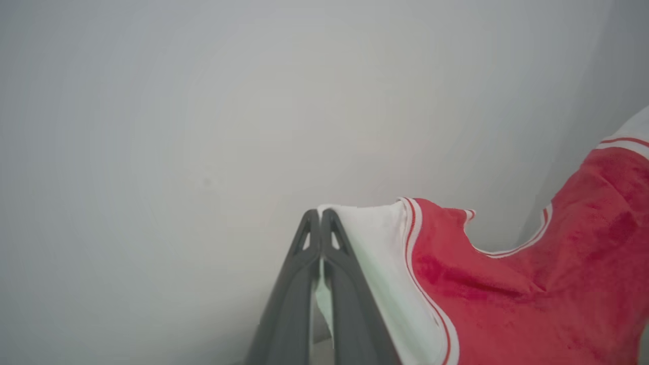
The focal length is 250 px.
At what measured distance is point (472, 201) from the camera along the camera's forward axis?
0.533 meters

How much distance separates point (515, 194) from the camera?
0.565 meters

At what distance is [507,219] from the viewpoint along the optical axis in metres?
0.604

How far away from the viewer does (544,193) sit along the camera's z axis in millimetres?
606

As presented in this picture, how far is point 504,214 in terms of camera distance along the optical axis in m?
0.588

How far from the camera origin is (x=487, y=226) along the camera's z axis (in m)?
0.597
